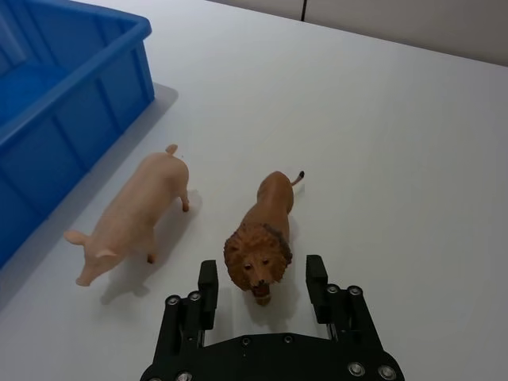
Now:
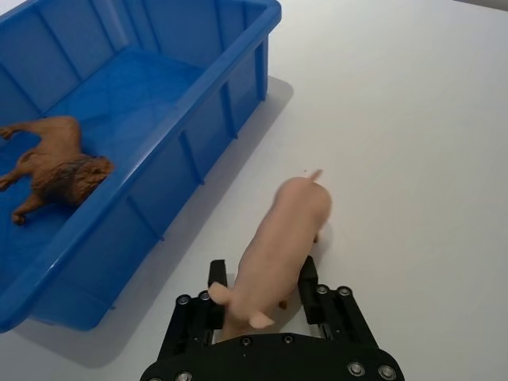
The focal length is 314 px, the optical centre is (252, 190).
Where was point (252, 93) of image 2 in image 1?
[138, 94]
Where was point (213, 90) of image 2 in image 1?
[84, 86]
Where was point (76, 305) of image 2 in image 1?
out of view
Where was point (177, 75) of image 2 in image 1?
hidden
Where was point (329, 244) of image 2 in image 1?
[196, 211]
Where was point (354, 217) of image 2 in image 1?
[219, 189]
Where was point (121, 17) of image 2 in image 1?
[15, 32]
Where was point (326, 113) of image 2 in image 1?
[205, 112]
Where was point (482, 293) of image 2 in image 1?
[312, 235]
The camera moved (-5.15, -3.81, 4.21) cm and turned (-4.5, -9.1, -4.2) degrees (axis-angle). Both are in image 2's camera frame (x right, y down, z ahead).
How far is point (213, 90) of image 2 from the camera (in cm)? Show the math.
In image 1: (84, 86)
Lens distortion: small
Corrected for the turn = (84, 86) rotated by (4.5, 9.1, 4.2) degrees = (148, 56)
Parallax in x = 148 - 213 = -65 px
Pixels from centre = 148 - 252 = -104 px
Depth = (focal length × move right - pixels from centre × move ahead) / parallax = (314 × (-5.15) - (-104) × 4.21) / (-65) = (-1617.1 - (-437.84)) / (-65) = -1179.26 / (-65) = 18.1 cm
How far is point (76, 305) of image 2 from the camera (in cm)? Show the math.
In image 1: out of view, so can't triangulate
Depth by eye ≈ 14.7 cm
